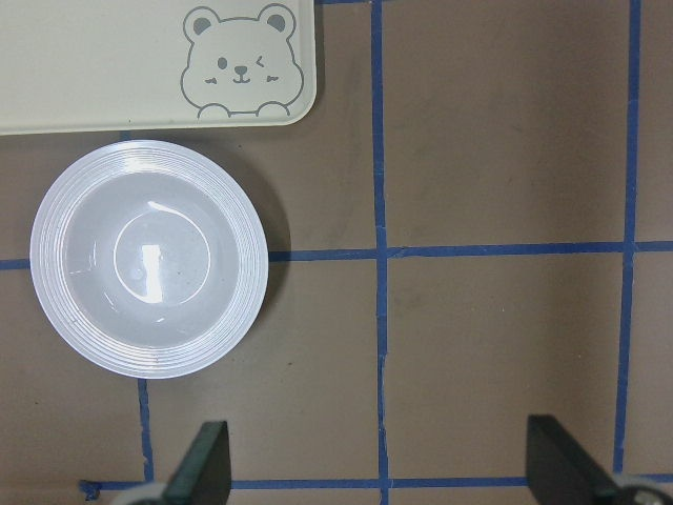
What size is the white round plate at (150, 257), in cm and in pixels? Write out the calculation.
Actual size: about 22.1 cm
Edges: (149, 141), (149, 378)
Apparent size = 378 - 141 = 237 px
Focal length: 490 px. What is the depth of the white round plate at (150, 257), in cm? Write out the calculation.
Depth = focal length * actual size / apparent size = 490 * 22.1 / 237 = 45.7 cm
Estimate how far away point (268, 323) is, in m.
0.486
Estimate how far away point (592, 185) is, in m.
0.462
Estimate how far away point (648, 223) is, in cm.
46.5
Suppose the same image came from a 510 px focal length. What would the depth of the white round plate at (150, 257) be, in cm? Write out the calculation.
Depth = focal length * actual size / apparent size = 510 * 22.1 / 237 = 47.6 cm
